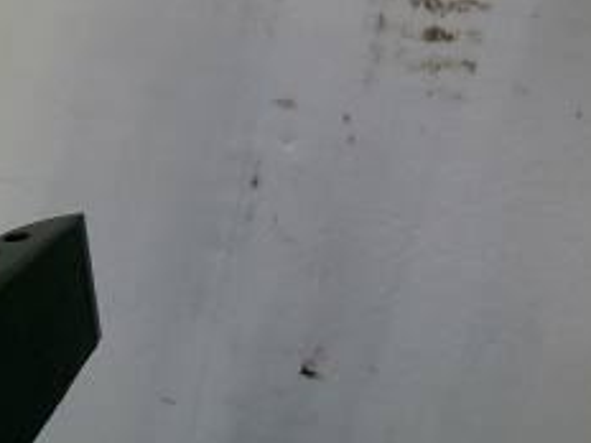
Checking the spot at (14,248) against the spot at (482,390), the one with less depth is the spot at (14,248).
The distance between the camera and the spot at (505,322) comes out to 20.8 centimetres.
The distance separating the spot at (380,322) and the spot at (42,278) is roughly 15.0 centimetres.
